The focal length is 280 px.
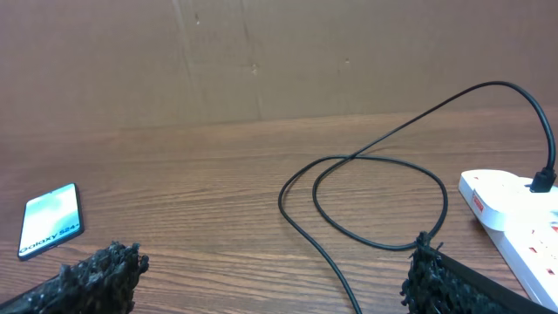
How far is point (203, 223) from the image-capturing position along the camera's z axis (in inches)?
14.82

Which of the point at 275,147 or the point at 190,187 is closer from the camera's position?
the point at 190,187

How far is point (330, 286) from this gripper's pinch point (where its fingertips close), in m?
0.209

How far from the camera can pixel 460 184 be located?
35.4cm

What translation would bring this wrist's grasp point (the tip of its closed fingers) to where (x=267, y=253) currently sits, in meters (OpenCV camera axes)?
(-0.010, 0.076, 0.226)

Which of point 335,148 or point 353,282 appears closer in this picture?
point 353,282

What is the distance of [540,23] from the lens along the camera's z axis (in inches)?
18.90

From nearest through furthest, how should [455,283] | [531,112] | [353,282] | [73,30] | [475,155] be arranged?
[455,283], [353,282], [475,155], [531,112], [73,30]

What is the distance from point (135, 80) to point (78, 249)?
422 mm

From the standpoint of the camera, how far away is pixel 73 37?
630mm

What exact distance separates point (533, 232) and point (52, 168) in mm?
788

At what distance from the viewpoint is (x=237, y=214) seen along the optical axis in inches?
15.16

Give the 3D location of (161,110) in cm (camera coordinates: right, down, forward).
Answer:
(-27.8, -11.0, 68.5)

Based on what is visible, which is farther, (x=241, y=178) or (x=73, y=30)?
(x=73, y=30)

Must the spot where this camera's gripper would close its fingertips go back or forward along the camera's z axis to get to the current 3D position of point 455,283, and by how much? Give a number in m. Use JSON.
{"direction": "back", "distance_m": 0.022}

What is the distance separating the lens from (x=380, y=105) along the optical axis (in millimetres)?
595

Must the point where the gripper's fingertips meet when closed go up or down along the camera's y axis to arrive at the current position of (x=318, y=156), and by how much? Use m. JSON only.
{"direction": "up", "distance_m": 0.033}

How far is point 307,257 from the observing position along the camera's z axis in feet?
1.011

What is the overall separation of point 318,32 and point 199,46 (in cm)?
24.9

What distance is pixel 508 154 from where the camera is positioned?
0.415 m

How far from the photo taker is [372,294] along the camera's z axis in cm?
26.2

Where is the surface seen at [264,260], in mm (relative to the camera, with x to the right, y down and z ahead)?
(-13, 116, 312)

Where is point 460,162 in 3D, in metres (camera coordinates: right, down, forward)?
(0.273, 0.010, 0.416)

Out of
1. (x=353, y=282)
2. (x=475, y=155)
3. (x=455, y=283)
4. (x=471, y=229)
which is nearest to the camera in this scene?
(x=455, y=283)

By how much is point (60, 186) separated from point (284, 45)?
0.503 metres

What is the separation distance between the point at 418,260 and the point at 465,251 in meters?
0.253

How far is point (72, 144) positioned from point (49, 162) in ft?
0.279
